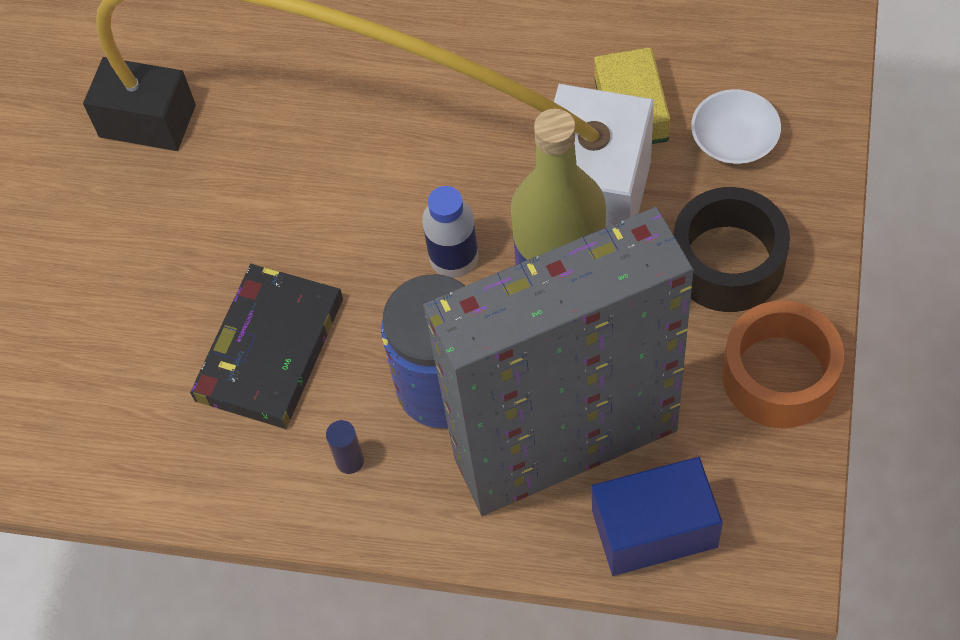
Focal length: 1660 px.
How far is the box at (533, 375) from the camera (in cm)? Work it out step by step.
Real size ≈ 20.8 cm
Opposite edges: (445, 413), (688, 311)
Size in the image = √((688 − 445)² + (413 − 311)²) = 264 px
Depth = focal length × real size ÷ size in the image = 1660 × 20.8 ÷ 264 = 130.8 cm
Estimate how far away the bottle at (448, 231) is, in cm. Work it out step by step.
Real size ≈ 4.3 cm
Opposite edges: (425, 235), (474, 227)
Size in the image = √((474 − 425)² + (235 − 227)²) = 50 px
Depth = focal length × real size ÷ size in the image = 1660 × 4.3 ÷ 50 = 142.8 cm
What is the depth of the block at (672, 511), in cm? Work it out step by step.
Real size ≈ 9.6 cm
Opposite edges: (598, 531), (714, 500)
Size in the image = √((714 − 598)² + (531 − 500)²) = 120 px
Depth = focal length × real size ÷ size in the image = 1660 × 9.6 ÷ 120 = 132.8 cm
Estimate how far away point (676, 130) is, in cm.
157.3
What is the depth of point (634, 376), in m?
1.293
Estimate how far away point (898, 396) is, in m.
2.191
